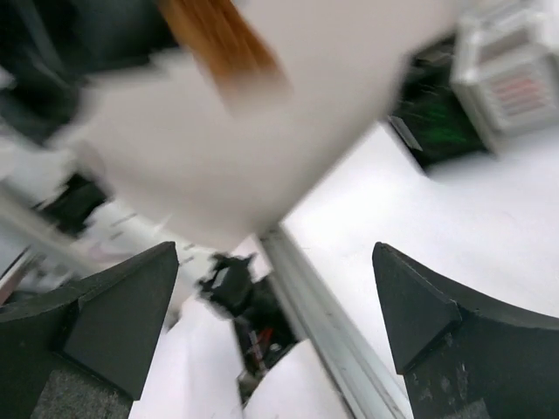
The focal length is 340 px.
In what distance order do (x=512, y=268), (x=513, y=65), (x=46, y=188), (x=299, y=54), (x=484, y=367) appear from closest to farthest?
(x=484, y=367), (x=512, y=268), (x=513, y=65), (x=46, y=188), (x=299, y=54)

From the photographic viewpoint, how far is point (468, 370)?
71 millimetres

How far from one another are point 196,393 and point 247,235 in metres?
0.376

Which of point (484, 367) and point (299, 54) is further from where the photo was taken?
point (299, 54)

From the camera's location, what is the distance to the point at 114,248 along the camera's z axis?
507 mm

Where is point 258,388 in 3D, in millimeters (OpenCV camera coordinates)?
(-44, 276, 516)

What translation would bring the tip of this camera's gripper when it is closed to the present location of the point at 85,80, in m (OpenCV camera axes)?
(-0.104, -0.088, 0.035)

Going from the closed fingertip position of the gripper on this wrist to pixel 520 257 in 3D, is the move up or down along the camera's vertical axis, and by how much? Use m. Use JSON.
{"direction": "down", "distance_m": 0.037}

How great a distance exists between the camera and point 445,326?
0.266 ft

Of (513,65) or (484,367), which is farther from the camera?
(513,65)

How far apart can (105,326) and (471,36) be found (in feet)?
1.884

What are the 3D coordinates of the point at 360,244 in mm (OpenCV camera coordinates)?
(122, 63, 572)

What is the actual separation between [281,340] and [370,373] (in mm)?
170

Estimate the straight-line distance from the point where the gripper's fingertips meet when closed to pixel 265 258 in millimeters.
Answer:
613

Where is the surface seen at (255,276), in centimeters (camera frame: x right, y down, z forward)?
(-6.7, 14.6, 72.3)

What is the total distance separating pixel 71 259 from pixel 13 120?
21.59 inches

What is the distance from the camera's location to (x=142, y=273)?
0.377 ft

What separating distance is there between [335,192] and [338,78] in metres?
0.282

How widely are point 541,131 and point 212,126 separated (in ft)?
1.966

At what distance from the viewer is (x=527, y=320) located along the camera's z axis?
2.59 inches

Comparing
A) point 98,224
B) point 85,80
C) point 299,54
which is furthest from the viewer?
point 299,54

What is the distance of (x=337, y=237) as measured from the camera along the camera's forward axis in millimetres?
628

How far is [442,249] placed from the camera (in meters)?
0.454

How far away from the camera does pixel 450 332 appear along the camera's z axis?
79 mm

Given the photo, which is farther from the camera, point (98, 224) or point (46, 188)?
point (98, 224)

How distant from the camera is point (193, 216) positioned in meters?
0.819

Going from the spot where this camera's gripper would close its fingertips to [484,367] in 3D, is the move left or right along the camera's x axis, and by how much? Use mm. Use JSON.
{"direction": "right", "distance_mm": 44}
